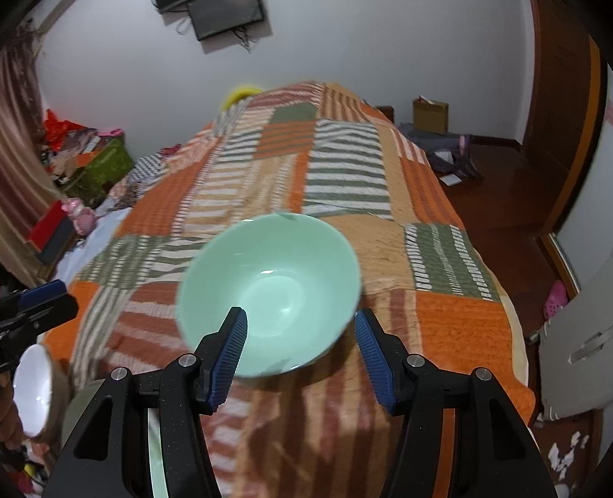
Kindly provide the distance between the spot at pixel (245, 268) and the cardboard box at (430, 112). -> About 1332 mm
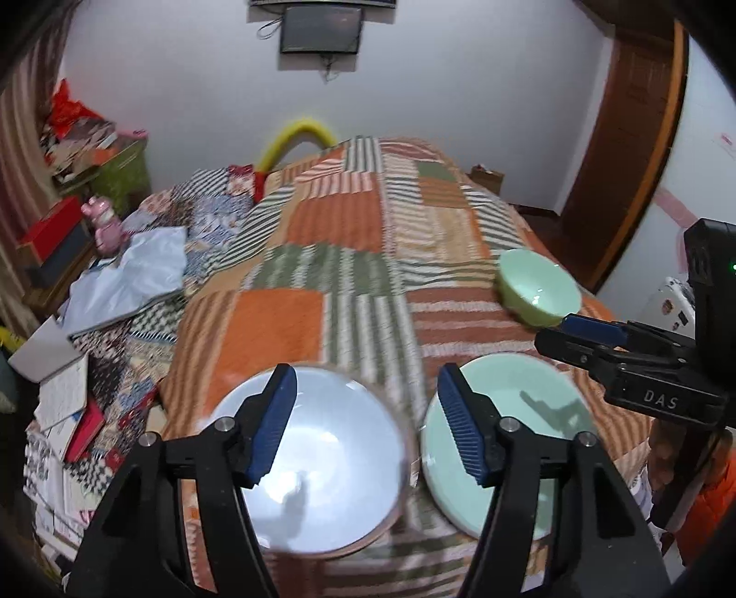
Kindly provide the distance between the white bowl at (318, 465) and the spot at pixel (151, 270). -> About 624 mm
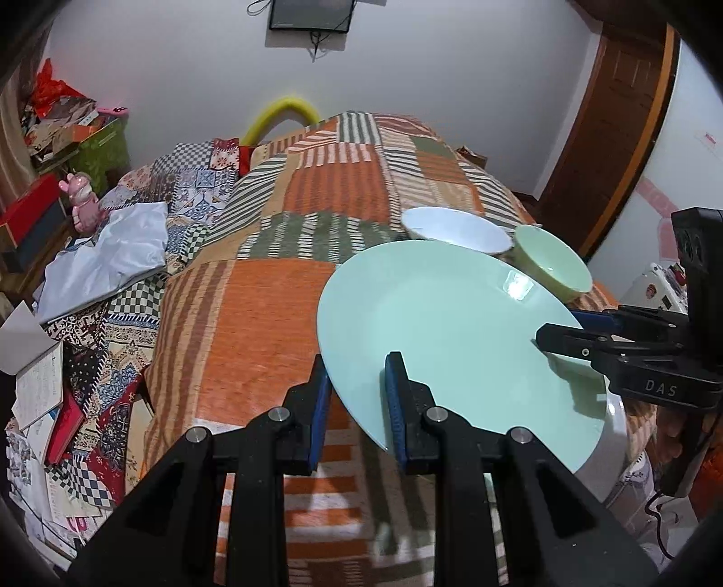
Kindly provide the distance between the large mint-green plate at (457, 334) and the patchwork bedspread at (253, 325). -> About 170 mm
